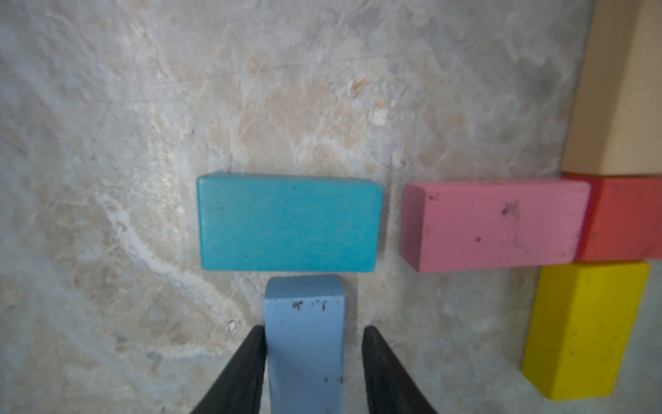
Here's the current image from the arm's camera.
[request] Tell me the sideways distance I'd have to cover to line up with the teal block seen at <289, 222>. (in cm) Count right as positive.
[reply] -1.0
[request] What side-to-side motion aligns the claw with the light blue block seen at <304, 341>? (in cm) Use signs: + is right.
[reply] -0.5
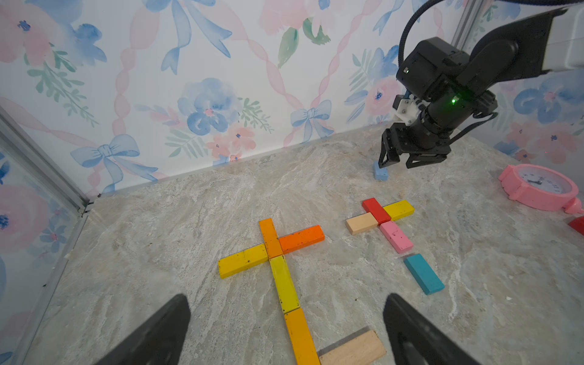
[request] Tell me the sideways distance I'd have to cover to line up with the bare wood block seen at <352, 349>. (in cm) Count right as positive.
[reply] 8.8
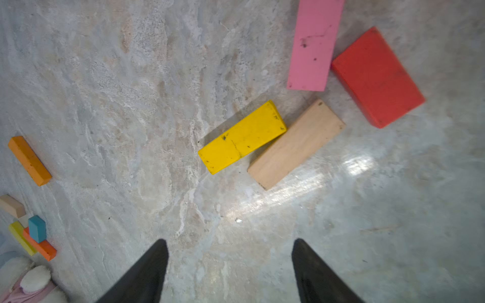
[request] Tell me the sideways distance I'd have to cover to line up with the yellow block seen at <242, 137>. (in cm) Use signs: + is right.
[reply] 0.9
